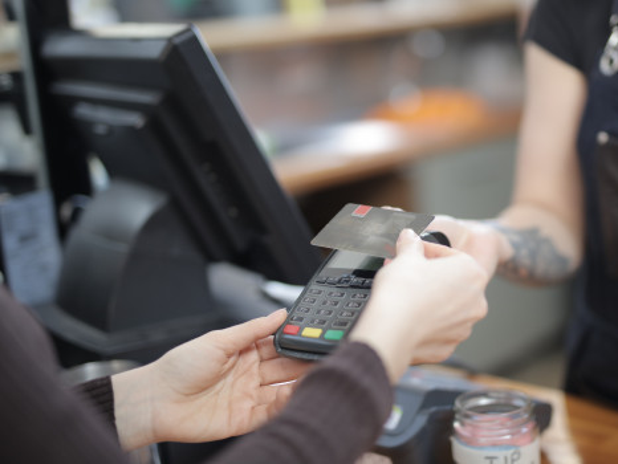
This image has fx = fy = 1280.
farther object (the metal buckle on apron strap seen at (614, 48) | the credit card seen at (369, 230))	The metal buckle on apron strap.
nearer item, the surface at (312, 325) vs the surface at (155, 281)	The surface at (312, 325).
camera depth of the pos monitor seen at (155, 190)	1.23 m.
nearer item, the monitor stand seen at (130, 279) vs the surface at (467, 304)	The surface at (467, 304).
camera depth of the surface at (151, 310)	1.24 m.
